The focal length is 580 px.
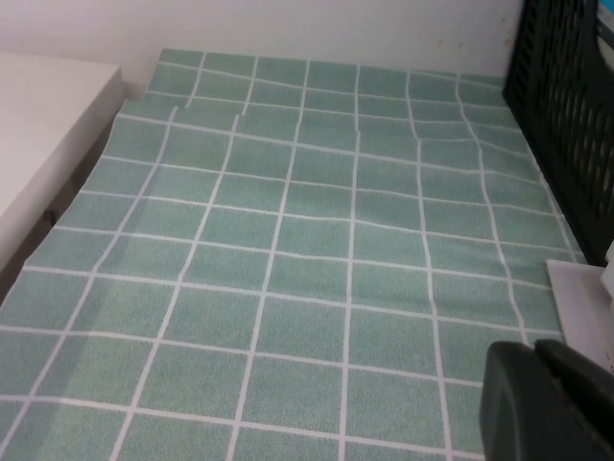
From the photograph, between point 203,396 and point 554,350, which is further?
point 203,396

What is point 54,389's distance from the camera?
29.6cm

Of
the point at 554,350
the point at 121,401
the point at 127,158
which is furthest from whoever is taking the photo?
the point at 127,158

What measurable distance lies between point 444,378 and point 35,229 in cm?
28.7

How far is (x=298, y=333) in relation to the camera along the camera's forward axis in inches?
13.29

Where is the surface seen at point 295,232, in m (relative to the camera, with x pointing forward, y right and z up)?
(0.404, -0.009, 0.003)

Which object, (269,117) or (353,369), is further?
(269,117)

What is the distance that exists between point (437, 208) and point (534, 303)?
0.103 meters

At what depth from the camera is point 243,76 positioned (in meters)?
0.559

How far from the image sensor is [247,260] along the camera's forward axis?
379 mm

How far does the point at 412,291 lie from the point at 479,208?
111 mm

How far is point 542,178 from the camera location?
47.8 cm

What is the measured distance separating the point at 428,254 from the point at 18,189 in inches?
10.85

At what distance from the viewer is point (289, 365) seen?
0.320 metres

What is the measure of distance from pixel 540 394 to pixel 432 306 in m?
0.275

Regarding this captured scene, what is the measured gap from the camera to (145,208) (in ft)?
1.341

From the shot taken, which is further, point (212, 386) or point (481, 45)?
point (481, 45)

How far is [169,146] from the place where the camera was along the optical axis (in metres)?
0.468

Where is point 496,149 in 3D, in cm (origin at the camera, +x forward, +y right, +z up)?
(50.9, 16.3, 7.6)

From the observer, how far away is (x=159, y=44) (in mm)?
578

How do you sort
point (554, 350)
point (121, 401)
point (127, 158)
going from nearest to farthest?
point (554, 350)
point (121, 401)
point (127, 158)

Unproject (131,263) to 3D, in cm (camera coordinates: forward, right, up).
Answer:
(36.8, -11.1, -1.7)

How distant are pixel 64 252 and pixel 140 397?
0.123 metres
